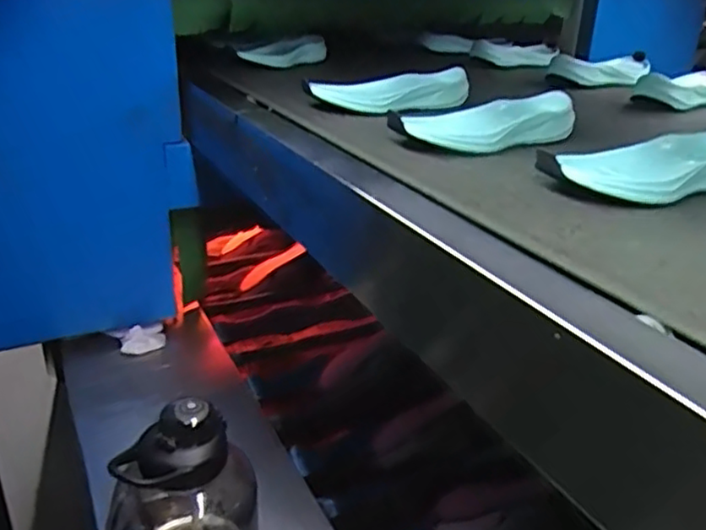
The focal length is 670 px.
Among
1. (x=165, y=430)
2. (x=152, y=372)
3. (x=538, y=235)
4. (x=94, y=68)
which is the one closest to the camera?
(x=538, y=235)

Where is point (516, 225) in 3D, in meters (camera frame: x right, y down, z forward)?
(0.117, -0.028, 0.478)

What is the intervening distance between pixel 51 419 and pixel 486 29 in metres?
1.089

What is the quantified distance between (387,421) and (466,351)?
12.26 inches

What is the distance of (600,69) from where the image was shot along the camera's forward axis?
104.6 cm

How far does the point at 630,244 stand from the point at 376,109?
437 millimetres

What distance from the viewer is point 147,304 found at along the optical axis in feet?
4.394

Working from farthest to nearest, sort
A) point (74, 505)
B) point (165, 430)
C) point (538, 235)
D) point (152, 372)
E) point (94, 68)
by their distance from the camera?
point (74, 505), point (152, 372), point (94, 68), point (165, 430), point (538, 235)

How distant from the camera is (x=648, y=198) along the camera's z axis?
52.9 cm

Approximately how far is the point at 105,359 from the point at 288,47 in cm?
61.4

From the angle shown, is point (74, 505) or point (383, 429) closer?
point (383, 429)

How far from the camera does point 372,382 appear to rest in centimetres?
102.5

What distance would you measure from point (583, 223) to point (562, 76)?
0.627 meters

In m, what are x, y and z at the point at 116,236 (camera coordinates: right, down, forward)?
(-0.427, -0.051, 1.204)

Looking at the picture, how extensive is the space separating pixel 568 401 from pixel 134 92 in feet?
2.256

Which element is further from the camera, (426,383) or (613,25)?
(613,25)

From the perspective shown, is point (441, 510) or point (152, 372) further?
point (152, 372)

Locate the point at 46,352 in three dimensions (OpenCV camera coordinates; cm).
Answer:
(-49.3, 14.1, 107.1)

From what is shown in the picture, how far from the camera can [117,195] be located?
110.3 cm

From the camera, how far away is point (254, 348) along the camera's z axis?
126.2 centimetres

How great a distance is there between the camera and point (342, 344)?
1212 millimetres

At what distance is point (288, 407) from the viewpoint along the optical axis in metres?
1.045

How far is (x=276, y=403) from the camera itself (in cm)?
106.2
